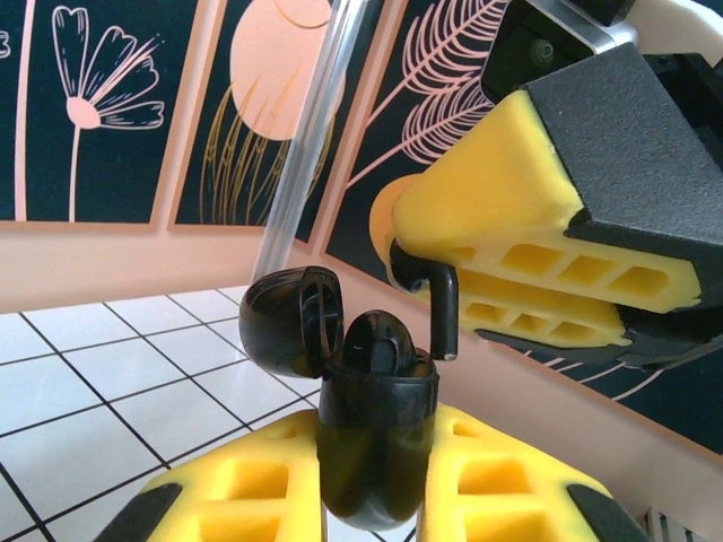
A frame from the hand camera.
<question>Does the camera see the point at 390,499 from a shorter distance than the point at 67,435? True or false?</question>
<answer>True.</answer>
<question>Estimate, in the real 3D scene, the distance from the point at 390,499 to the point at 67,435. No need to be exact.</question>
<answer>Around 431 millimetres.</answer>
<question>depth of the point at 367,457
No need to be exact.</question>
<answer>Around 69 millimetres.</answer>
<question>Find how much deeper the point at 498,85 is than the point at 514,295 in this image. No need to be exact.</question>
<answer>Around 60 millimetres.</answer>
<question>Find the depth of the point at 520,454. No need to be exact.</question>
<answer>Around 69 millimetres.</answer>
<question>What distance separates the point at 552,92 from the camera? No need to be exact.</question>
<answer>Around 95 millimetres.</answer>
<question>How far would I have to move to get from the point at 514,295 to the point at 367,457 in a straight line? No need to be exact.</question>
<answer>Around 64 millimetres.</answer>
